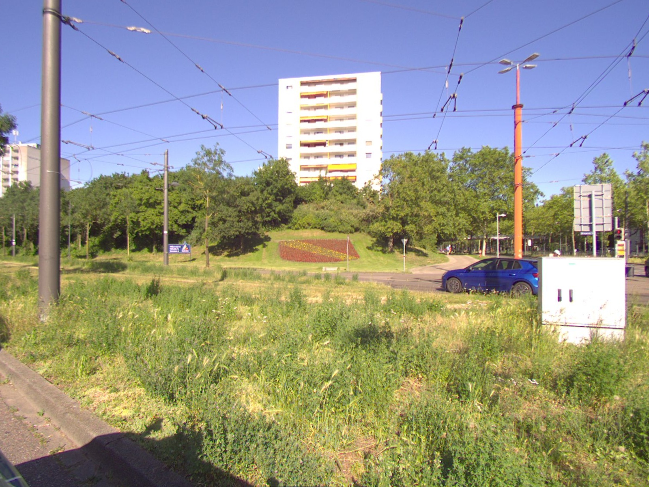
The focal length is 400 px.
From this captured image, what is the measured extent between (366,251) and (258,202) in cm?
1387

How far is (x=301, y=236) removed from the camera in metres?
52.4

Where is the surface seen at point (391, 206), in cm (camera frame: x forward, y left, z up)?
(4441, -719, 392)

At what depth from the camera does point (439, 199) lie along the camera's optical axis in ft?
234

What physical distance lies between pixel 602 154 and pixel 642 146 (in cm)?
956

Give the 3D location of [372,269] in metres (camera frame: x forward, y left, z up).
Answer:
(39.48, -4.61, -2.42)

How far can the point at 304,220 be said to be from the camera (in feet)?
177

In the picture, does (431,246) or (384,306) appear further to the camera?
(431,246)

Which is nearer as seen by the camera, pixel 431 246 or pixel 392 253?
pixel 392 253

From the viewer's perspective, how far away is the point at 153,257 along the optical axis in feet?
178

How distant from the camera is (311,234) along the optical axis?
53.3 metres

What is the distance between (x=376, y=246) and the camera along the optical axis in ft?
165

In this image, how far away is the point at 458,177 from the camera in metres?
74.8

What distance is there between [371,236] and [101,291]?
43641mm

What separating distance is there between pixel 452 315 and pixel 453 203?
65588 millimetres

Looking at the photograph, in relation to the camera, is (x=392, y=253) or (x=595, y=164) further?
(x=595, y=164)

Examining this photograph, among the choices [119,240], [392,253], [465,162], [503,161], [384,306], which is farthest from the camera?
[465,162]

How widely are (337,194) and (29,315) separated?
191ft

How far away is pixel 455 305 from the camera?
453 inches

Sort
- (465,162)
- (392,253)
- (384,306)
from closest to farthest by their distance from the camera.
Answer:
(384,306) < (392,253) < (465,162)

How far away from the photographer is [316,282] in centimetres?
1812

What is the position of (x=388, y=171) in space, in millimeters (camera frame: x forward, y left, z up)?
(47006, -7349, 8035)

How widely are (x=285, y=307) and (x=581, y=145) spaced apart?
43.0 feet
